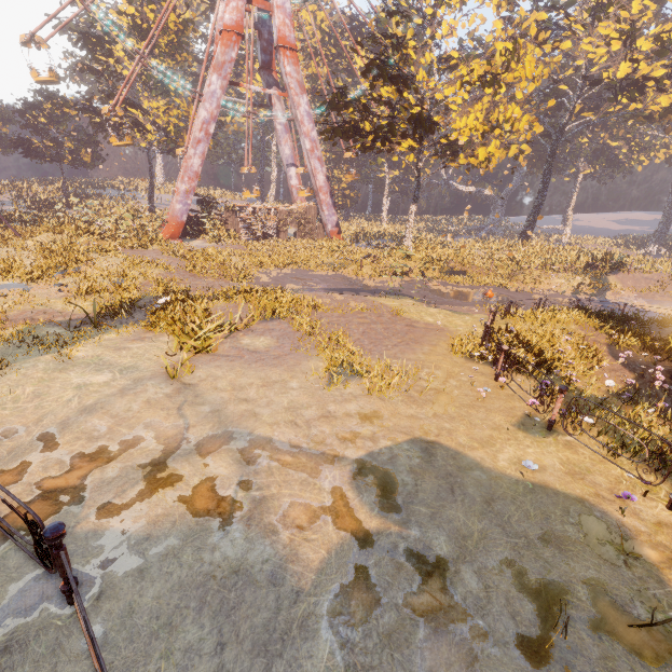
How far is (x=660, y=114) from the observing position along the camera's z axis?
3018cm

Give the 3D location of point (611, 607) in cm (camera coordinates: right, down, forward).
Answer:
(301, 297, 374)

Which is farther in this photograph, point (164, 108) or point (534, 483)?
point (164, 108)

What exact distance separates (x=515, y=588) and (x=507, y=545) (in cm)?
57

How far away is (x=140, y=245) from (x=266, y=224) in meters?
12.2

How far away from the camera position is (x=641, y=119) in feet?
105

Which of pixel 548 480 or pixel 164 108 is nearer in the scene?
pixel 548 480

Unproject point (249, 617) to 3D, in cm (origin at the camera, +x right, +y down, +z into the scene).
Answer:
(-85, 278, 340)

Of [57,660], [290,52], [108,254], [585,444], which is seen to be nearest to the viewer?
[57,660]

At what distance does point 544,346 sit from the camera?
36.7 ft

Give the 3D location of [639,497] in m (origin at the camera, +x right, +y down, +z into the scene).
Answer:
(4.63, 2.47, 5.23)

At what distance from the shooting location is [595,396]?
8753mm

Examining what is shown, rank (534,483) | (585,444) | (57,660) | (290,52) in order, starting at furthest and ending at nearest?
1. (290,52)
2. (585,444)
3. (534,483)
4. (57,660)

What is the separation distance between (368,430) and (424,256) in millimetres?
22805

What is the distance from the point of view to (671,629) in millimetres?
3576

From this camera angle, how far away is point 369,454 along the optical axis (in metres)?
5.75

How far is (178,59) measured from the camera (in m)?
37.0

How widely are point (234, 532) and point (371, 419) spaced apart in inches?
128

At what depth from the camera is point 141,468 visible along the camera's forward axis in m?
5.14

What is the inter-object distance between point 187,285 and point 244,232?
1744 centimetres

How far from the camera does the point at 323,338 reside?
34.0 ft

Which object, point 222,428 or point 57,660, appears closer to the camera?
point 57,660

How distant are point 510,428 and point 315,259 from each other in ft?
68.4
